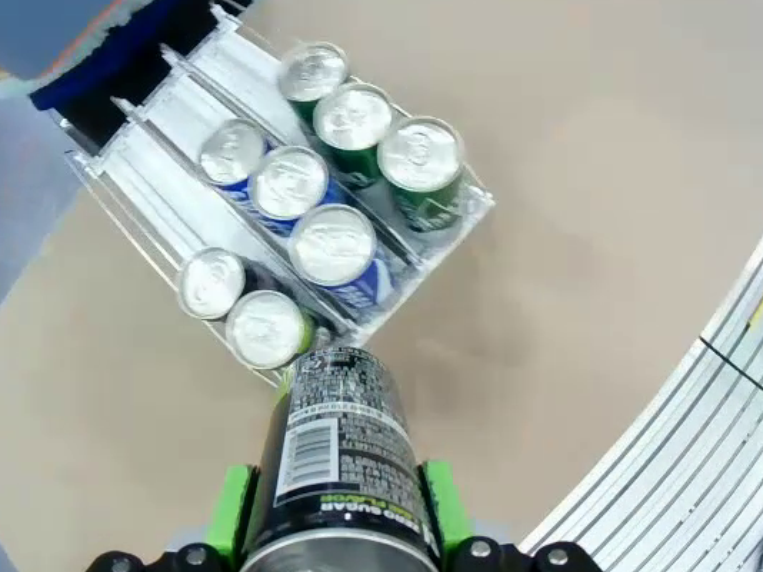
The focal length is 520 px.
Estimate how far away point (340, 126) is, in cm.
31.7
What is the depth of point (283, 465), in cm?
12.5
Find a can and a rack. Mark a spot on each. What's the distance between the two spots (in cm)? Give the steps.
Can: pixel (340, 571), depth ~ 10.1 cm
Rack: pixel (146, 180), depth ~ 51.6 cm
Difference in the image plane ~ 29.8 cm
Depth difference = 51.6 - 10.1 = 41.5 cm
Total distance = sqrt(difference in the image plane**2 + depth difference**2) = sqrt(29.8**2 + 41.5**2) = 51.1 cm
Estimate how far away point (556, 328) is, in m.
0.406
